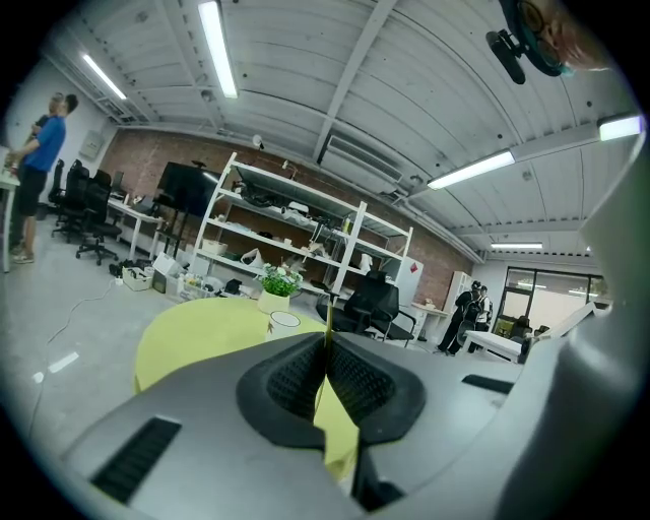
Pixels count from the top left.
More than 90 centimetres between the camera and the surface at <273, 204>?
yes
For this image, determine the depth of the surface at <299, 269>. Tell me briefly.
Close to 217 centimetres.
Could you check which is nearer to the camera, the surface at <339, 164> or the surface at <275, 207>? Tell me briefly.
The surface at <275, 207>.
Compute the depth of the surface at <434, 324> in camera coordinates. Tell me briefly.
About 318 centimetres.
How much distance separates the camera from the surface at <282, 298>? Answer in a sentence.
That's 60 centimetres.
